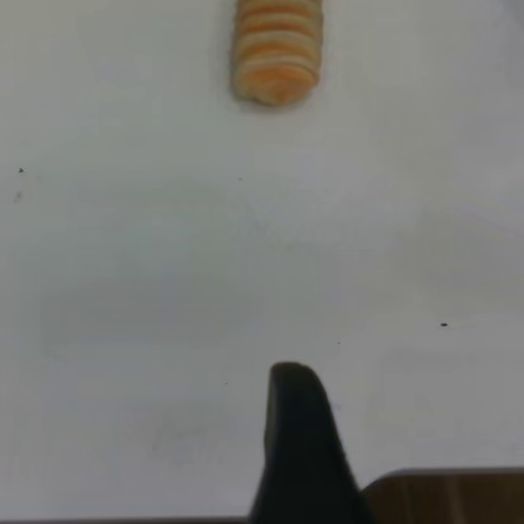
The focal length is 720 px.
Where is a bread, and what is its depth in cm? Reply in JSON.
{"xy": [279, 18], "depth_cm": 52.1}
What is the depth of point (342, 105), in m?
0.542
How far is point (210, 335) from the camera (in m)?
0.459
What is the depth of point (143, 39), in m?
0.567
